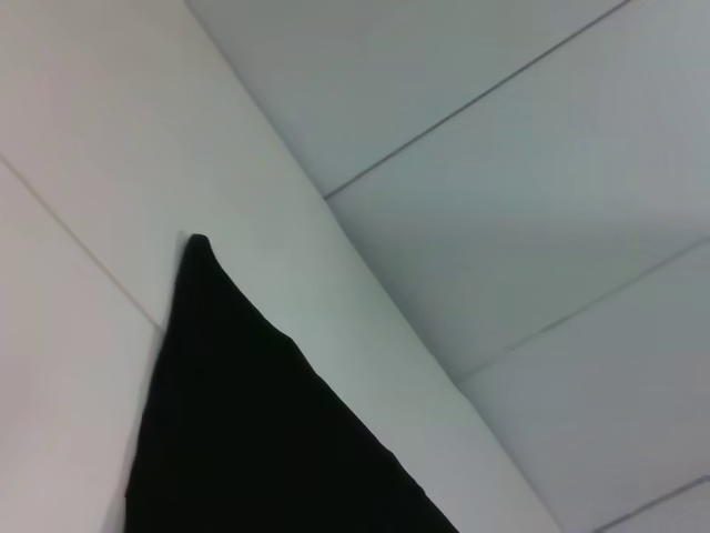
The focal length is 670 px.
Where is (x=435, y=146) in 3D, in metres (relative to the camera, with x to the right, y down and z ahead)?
(0.123, -0.175, 0.949)

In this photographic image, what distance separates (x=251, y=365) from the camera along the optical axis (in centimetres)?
41.2

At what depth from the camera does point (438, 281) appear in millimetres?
1012

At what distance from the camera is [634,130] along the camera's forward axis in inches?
36.76

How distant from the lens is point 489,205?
3.192 ft

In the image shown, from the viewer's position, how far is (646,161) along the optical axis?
0.94 m

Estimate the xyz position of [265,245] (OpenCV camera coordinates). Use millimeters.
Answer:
(-72, -22, 590)

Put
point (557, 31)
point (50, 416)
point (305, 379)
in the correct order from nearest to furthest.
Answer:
1. point (50, 416)
2. point (305, 379)
3. point (557, 31)

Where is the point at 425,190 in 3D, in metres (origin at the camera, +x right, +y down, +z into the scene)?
(0.112, -0.115, 0.970)

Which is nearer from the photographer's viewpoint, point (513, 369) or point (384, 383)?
point (384, 383)

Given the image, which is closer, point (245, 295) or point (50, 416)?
point (50, 416)

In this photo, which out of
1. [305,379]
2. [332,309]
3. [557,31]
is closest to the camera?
[305,379]

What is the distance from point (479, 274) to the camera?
3.301ft

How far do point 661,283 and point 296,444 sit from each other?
30.32 inches

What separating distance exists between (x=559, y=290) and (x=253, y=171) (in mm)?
529

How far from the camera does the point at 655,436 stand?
1.07m

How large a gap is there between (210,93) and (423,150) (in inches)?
13.16

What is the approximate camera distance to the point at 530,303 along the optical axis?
3.334 feet

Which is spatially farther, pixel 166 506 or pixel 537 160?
pixel 537 160

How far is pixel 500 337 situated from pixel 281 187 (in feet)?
1.47

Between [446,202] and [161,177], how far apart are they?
57.4cm

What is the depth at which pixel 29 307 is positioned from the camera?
26.9 cm

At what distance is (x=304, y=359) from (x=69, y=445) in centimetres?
26.7
